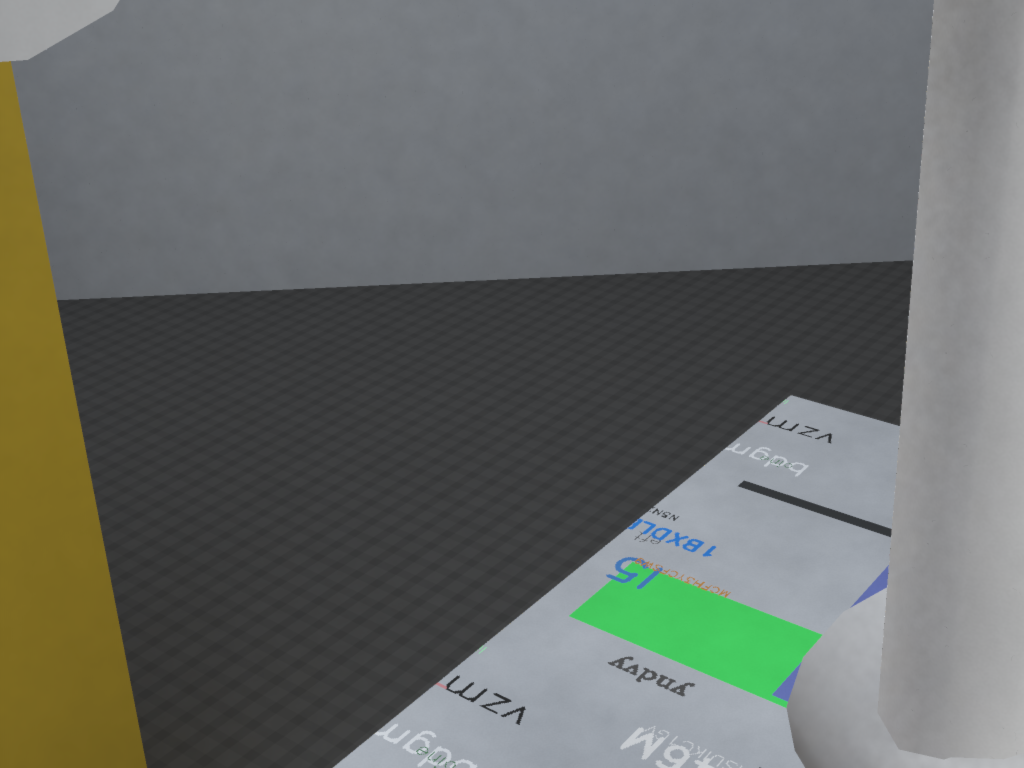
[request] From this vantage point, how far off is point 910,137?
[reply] 10.1 feet.
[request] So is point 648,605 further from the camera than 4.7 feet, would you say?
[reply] No.
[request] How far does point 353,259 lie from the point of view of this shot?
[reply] 10.3 feet.
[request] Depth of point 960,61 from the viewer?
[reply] 0.9 feet.
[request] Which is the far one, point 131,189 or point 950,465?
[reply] Point 131,189.
